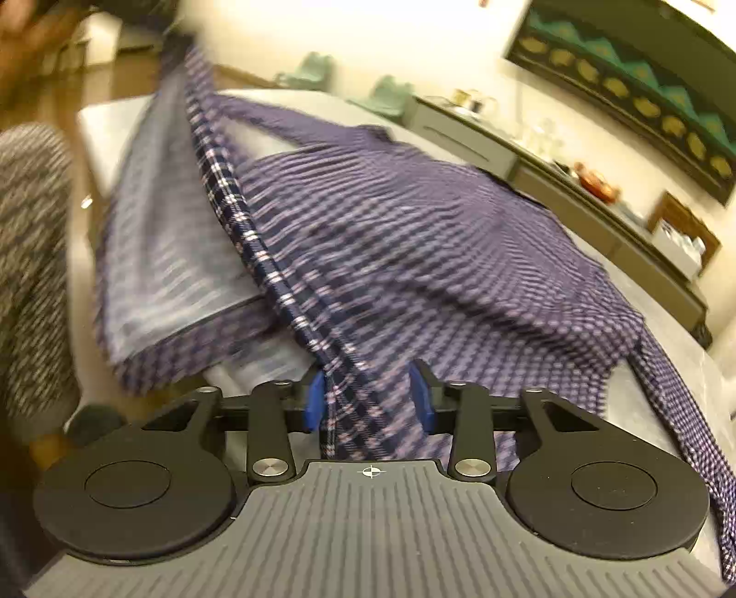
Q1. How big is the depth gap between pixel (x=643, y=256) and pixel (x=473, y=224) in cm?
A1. about 71.9 cm

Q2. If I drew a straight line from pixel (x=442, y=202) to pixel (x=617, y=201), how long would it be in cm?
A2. about 146.0 cm

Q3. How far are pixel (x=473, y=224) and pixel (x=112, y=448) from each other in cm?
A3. about 40.6 cm

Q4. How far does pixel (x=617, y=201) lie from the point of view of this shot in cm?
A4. about 132.6 cm

